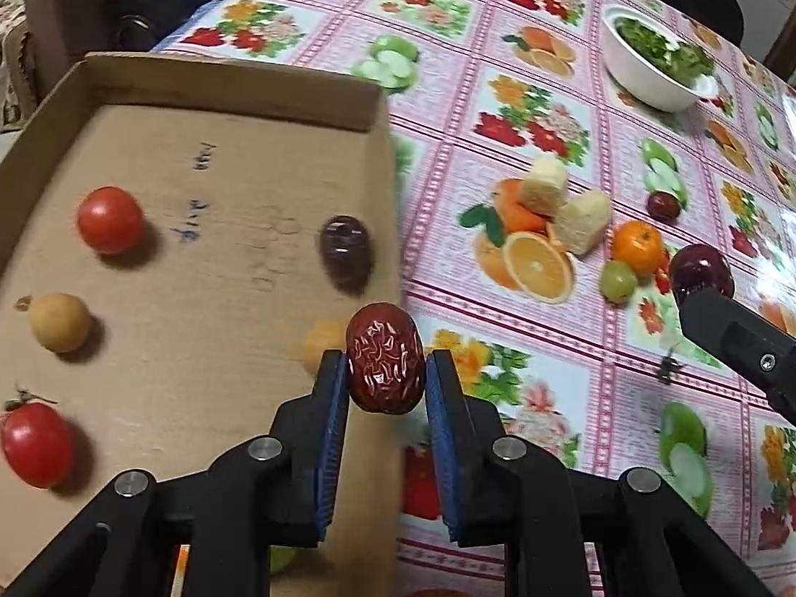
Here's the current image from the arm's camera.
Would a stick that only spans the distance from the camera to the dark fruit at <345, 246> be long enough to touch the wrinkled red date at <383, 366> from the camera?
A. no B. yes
B.

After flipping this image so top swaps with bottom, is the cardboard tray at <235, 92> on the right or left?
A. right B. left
B.

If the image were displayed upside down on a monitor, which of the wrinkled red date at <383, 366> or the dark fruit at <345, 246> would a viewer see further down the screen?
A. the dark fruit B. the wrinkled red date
A.

